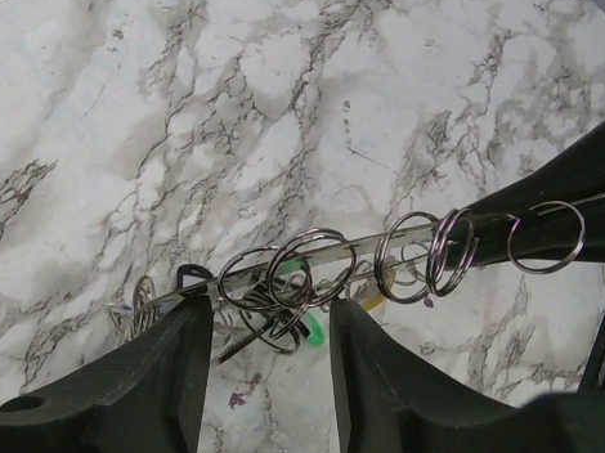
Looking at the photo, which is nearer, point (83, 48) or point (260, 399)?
point (260, 399)

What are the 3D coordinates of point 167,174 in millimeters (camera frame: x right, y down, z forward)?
(-84, -32, 313)

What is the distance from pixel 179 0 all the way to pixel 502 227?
0.300 m

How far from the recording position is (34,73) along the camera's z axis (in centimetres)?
30.2

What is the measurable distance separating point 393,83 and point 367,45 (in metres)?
0.038

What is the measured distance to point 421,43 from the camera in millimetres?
447

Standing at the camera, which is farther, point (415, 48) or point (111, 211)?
point (415, 48)

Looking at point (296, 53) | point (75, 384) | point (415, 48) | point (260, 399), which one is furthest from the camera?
point (415, 48)

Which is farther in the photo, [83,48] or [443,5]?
[443,5]

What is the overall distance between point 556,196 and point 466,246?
3.1cm

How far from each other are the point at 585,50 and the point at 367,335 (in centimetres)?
56.0

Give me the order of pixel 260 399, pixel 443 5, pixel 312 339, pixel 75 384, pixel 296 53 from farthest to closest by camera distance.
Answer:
pixel 443 5, pixel 296 53, pixel 312 339, pixel 260 399, pixel 75 384

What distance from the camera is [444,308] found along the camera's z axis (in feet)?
1.180

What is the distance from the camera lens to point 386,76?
416mm

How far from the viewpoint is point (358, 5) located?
0.432 metres

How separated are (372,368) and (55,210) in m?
0.244

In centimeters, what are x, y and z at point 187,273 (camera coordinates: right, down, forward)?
(-6.8, 2.8, 29.4)

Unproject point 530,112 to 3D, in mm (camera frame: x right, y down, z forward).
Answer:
(211, -105, 473)

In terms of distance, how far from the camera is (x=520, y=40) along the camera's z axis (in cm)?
50.6

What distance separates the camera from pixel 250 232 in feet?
1.053

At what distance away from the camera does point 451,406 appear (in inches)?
2.85

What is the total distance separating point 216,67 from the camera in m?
0.355

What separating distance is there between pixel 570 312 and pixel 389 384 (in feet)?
1.261
